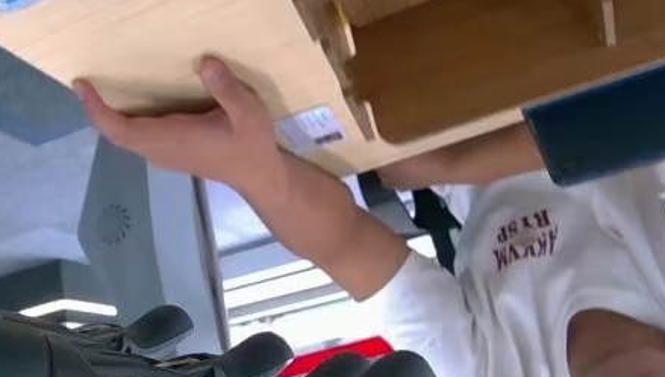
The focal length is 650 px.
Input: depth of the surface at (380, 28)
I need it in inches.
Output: 12 inches
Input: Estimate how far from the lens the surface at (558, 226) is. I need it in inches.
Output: 34 inches
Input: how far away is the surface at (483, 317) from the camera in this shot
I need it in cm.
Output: 89 centimetres
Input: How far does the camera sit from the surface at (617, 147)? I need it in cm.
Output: 48 centimetres
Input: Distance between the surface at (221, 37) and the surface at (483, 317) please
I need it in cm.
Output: 60 centimetres
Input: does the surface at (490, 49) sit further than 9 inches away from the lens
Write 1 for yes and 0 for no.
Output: 1
